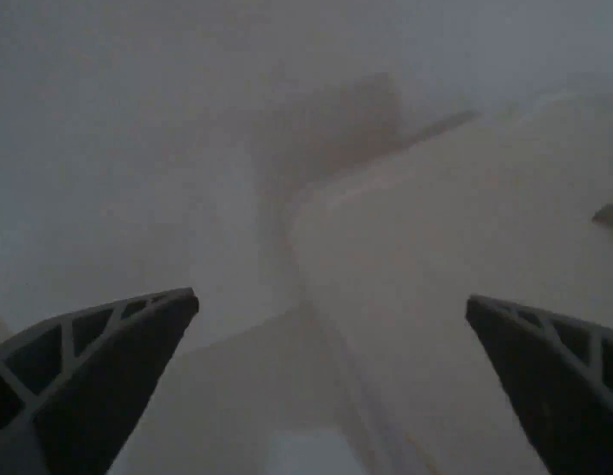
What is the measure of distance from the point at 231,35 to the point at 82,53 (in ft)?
0.423

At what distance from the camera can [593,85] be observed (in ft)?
1.686

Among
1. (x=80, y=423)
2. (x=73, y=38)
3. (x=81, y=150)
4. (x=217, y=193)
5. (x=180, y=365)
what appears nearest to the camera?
(x=80, y=423)

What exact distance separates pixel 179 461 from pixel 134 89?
370mm

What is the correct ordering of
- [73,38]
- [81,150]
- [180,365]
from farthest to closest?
[180,365] → [81,150] → [73,38]

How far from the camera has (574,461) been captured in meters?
0.070

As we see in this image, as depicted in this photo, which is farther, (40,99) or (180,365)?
(180,365)

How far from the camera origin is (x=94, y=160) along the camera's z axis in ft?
1.249

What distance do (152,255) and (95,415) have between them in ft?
1.293

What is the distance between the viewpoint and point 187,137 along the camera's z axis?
0.396 m

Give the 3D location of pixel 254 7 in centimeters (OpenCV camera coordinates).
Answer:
(-4.8, -20.3, 34.8)

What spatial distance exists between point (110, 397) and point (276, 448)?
38.2cm

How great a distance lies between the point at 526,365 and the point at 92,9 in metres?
0.382

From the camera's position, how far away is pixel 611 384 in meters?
0.073

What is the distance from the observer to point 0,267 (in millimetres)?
405

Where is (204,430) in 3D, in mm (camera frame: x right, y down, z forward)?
(-109, 208, 455)

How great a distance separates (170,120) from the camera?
382 mm

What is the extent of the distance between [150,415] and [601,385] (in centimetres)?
51.1

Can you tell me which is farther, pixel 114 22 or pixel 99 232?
pixel 99 232

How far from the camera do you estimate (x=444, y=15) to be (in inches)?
15.82

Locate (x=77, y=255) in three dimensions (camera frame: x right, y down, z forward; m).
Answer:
(-0.235, 0.022, 0.426)

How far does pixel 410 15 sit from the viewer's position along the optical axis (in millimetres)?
392

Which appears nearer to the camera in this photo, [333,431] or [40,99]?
[40,99]
